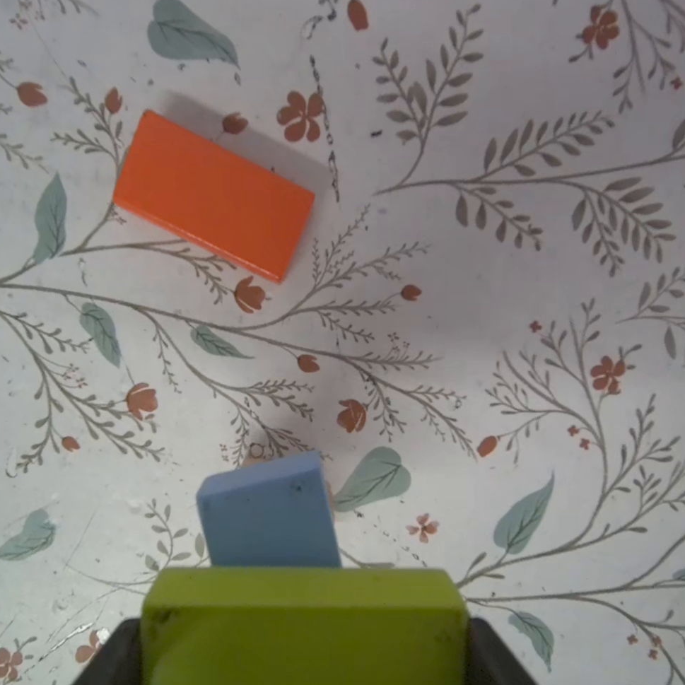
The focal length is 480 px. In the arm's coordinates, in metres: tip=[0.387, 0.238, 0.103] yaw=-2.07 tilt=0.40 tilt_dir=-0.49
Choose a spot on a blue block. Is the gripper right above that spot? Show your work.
Blue block: pixel (264, 507)
Spot straight below the gripper: (298, 647)
Offset right in the image ~ -0.008 m
Offset up in the image ~ 0.023 m
Image right, in the arm's axes = (cos(yaw), sin(yaw)) = (cos(-2.07), sin(-2.07)) = (-0.479, -0.878)
Image up, in the arm's axes = (-sin(yaw), cos(yaw)) = (0.878, -0.479)
Move = offset right * image right + offset up * image up = -0.008 * (-0.479, -0.878) + 0.023 * (0.878, -0.479) = (0.024, -0.004) m
Target = tip + move = (0.387, 0.238) + (0.024, -0.004) = (0.411, 0.234) m
Distance to move = sqrt(0.024**2 + (-0.004)**2) = 0.024 m
Lined up (within 0.02 m)? 0.024 >= 0.02, so no
